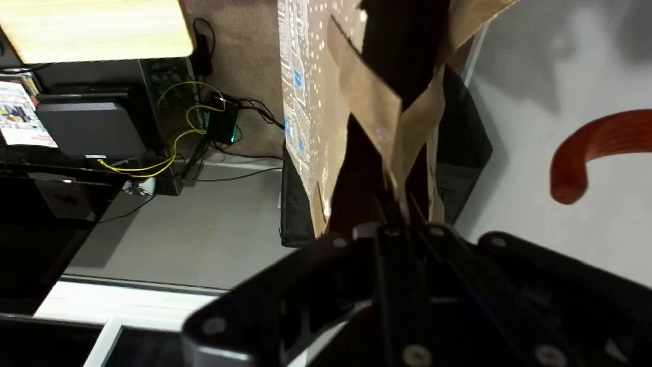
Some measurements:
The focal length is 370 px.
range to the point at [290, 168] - 119.3 cm.
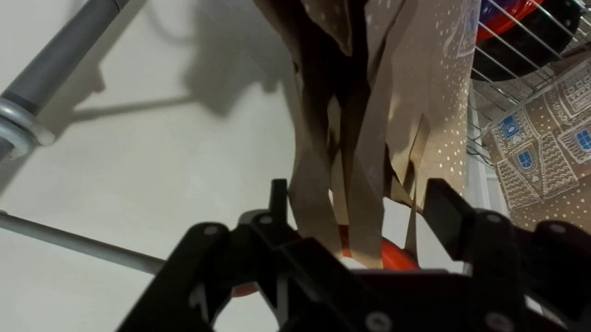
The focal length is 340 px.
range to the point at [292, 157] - 65.3 cm.
